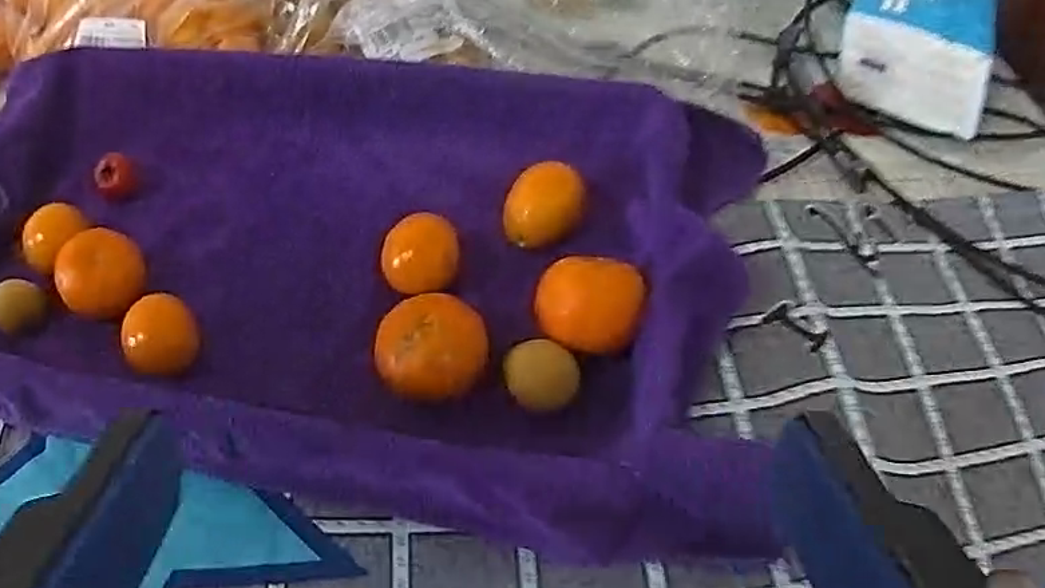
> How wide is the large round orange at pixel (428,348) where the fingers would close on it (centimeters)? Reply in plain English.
The width across the large round orange at pixel (428,348) works out to 4.0 centimeters.
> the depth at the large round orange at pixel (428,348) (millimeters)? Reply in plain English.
The range from the camera to the large round orange at pixel (428,348) is 285 millimeters.
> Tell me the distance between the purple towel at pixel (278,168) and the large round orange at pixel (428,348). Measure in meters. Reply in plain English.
The estimated distance from the large round orange at pixel (428,348) to the purple towel at pixel (278,168) is 0.152 meters.
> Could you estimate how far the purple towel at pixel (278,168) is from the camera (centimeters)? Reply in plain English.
The distance from the camera to the purple towel at pixel (278,168) is 39.6 centimeters.
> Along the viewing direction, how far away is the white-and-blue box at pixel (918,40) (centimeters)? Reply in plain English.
The distance between the lens and the white-and-blue box at pixel (918,40) is 39.4 centimeters.
